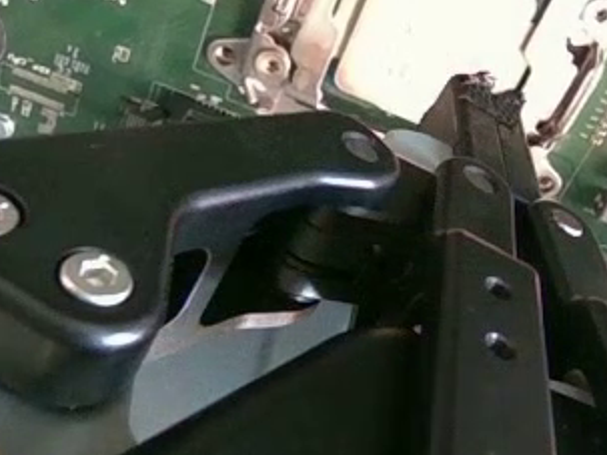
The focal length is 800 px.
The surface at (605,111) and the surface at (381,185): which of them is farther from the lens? The surface at (605,111), it's more distant.
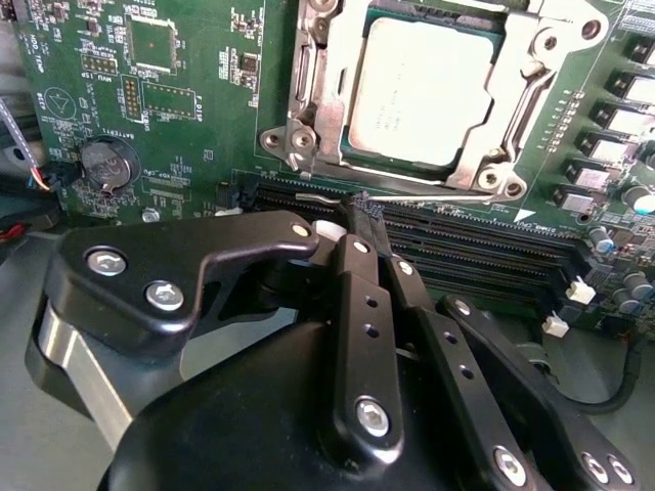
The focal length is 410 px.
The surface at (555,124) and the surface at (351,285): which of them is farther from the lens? The surface at (555,124), it's more distant.
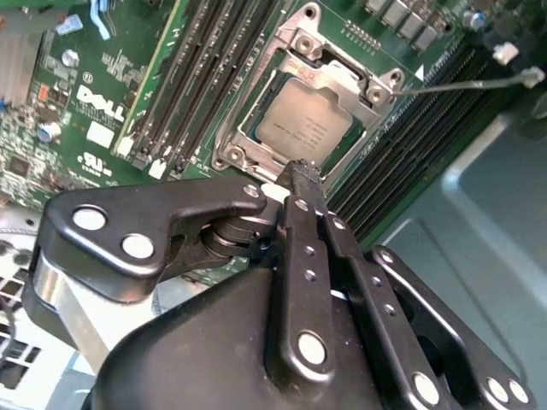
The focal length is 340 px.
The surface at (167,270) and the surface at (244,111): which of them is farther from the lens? The surface at (244,111), it's more distant.
